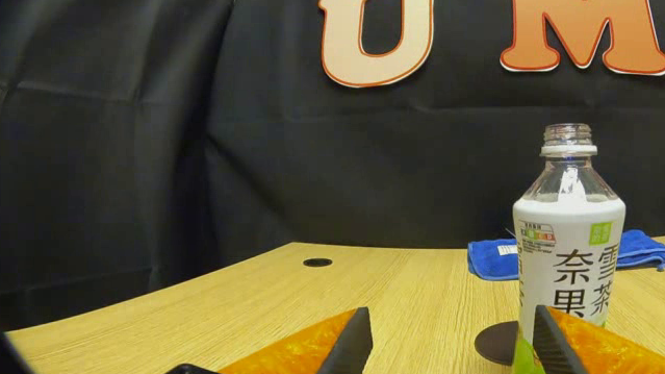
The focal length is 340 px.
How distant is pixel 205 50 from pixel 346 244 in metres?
0.65

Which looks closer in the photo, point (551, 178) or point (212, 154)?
point (551, 178)

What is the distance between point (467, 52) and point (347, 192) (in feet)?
1.27

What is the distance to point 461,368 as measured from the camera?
0.779ft

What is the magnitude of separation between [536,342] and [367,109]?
0.57 meters

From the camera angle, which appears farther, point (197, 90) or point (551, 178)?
point (197, 90)

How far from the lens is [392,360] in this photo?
269mm

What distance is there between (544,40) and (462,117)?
0.24 m

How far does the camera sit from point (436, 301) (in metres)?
0.39

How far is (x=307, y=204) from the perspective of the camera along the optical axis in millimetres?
698

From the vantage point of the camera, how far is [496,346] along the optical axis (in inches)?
9.97

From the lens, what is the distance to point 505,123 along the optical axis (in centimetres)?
53.0

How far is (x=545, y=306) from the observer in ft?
0.40

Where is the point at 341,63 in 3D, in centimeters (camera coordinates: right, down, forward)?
(0.5, -28.2, 63.9)

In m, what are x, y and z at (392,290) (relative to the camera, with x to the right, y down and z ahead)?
(0.078, 0.168, 0.452)

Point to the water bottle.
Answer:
(567,247)

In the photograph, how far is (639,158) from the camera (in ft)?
1.38

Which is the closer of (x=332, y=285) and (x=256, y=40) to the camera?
(x=332, y=285)
